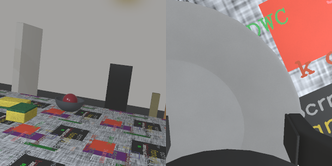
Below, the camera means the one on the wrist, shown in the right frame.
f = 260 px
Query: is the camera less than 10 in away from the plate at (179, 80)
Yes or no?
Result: yes
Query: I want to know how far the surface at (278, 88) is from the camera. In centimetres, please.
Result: roughly 19.7 cm
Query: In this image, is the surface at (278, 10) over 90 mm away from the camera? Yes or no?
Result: yes
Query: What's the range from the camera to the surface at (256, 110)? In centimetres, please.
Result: roughly 21.0 cm
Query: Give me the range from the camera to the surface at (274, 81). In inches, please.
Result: roughly 7.7 in
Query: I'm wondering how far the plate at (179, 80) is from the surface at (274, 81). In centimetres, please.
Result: roughly 7.3 cm
